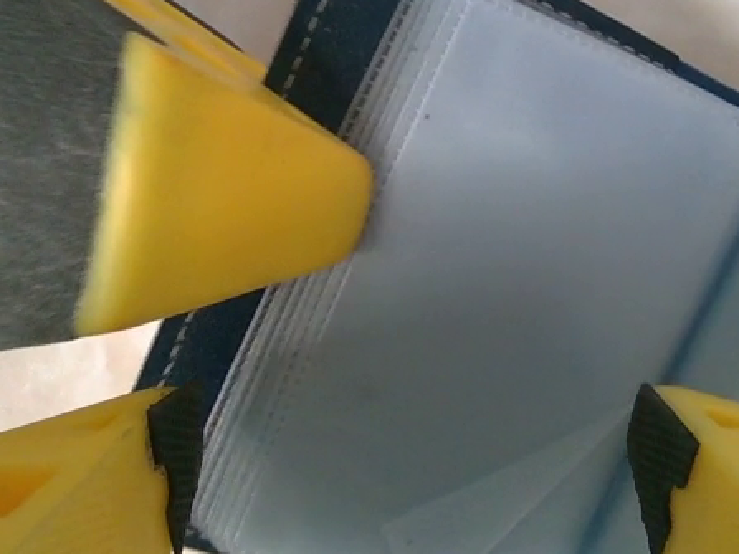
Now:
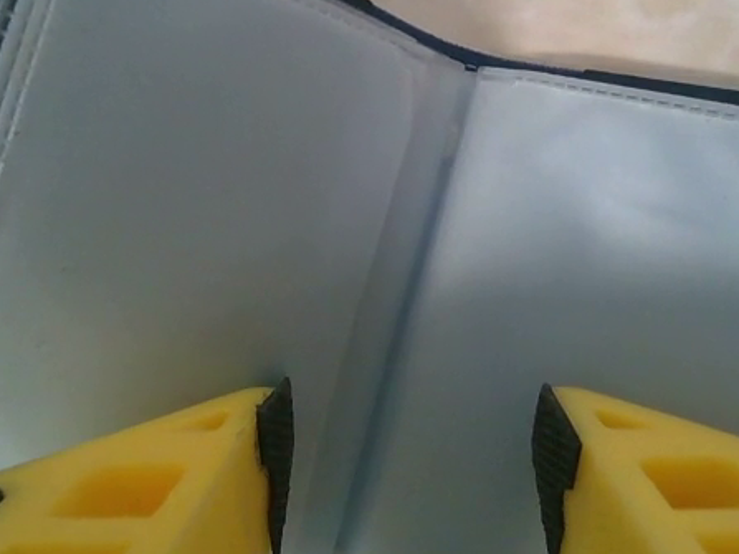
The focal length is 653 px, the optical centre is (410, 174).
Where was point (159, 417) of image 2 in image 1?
moved
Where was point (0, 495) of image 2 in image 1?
on the gripper
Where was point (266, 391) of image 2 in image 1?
on the gripper
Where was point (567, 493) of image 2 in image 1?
on the gripper
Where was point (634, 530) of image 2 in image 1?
on the gripper
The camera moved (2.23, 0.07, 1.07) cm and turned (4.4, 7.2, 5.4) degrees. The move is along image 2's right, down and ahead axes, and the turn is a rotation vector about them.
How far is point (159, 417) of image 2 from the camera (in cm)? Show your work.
Match in image 1: it moved, so can't triangulate
Depth ≈ 8.1 cm
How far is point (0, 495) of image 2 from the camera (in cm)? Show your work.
Match in image 1: it moves with the camera, so can't triangulate
Depth ≈ 6.4 cm
